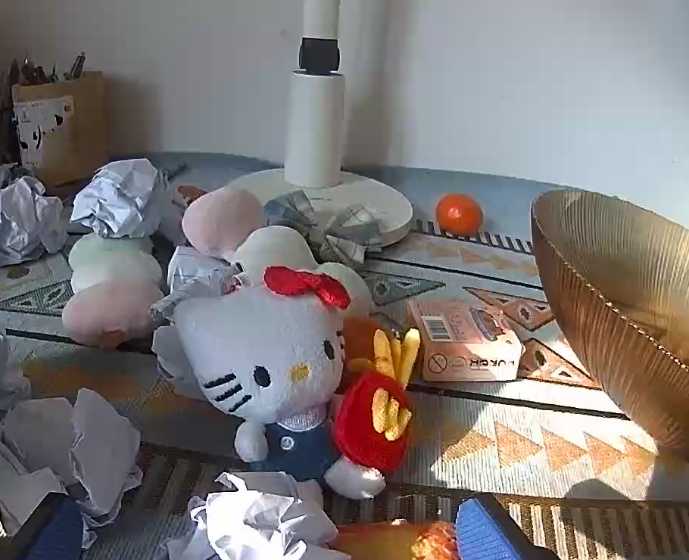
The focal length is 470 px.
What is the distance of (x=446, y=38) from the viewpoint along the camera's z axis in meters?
0.408

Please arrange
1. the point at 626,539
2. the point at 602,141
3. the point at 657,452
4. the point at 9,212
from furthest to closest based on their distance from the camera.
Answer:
the point at 602,141, the point at 9,212, the point at 657,452, the point at 626,539

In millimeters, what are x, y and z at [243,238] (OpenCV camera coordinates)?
(-53, -23, 244)

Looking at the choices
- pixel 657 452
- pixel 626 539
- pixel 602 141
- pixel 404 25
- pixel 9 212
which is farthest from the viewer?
pixel 602 141

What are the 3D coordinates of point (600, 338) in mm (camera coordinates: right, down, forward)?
(117, 21, 188)

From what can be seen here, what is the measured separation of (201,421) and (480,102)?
402 mm

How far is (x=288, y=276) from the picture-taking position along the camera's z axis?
162 millimetres

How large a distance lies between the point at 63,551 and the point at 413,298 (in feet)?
0.824

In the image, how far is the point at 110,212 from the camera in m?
0.240

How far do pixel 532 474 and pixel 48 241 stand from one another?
338 mm

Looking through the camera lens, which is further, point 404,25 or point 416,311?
point 404,25

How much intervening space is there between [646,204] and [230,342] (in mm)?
521

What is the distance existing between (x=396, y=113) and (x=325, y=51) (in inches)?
4.54

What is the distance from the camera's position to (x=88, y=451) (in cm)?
11.8

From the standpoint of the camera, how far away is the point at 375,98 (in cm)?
44.4

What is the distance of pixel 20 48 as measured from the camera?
403 millimetres

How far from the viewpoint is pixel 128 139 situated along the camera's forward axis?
1.542 ft

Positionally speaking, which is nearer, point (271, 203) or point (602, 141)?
point (271, 203)

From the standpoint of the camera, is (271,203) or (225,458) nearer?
(225,458)

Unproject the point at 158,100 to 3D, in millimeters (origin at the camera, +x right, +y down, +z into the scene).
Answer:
(-188, -201, 449)

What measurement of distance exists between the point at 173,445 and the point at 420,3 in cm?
42.9

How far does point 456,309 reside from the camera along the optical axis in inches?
9.99

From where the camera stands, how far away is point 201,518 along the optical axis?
10.3 cm
